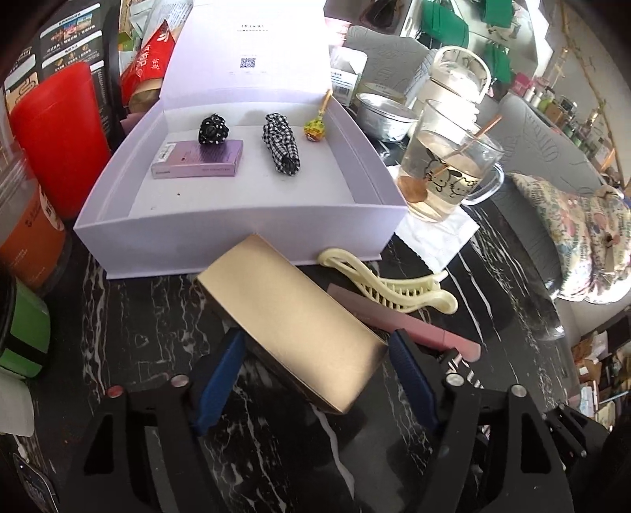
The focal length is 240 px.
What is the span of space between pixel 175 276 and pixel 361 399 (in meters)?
0.151

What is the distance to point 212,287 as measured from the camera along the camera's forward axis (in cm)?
11.4

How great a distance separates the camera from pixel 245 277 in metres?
0.121

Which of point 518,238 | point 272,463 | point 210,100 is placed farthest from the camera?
point 518,238

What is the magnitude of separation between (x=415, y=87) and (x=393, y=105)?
245mm

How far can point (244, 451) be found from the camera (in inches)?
4.11

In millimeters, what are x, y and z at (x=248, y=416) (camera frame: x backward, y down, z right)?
(-117, 86, -38)

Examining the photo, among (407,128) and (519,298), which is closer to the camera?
(519,298)

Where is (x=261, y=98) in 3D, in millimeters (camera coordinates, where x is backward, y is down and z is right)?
(-244, -210, -66)

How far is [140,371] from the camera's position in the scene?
11.4 cm

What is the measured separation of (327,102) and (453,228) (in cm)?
22.1

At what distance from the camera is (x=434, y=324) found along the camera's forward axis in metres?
0.170

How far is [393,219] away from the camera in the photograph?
153 millimetres

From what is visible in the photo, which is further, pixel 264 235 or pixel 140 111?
pixel 140 111

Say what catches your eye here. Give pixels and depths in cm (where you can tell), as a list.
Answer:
- red canister (59, 134)
- small purple box (197, 162): 19.4 cm
- open lilac storage box (237, 233): 13.5 cm
- black marble table (138, 316): 13.2 cm
- gold box (292, 332): 11.1 cm
- yellow-green charm (314, 128): 25.3 cm

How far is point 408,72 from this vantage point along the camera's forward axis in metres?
0.436

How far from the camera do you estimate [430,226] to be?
0.229 meters

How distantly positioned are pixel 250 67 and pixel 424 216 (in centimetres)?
28.1
